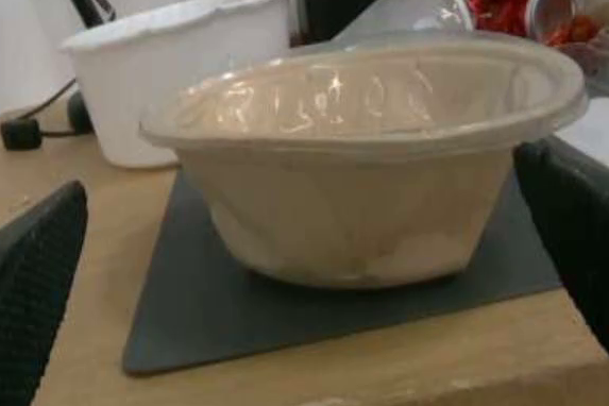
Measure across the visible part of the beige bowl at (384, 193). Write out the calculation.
Actual span: about 13.1 cm
Opposite edges: (347, 41), (406, 284)
Span in the image = sqrt((406 - 347)^2 + (284 - 41)^2) = 250 px
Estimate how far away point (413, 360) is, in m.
0.190
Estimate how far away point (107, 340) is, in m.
0.237
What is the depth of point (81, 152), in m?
0.536
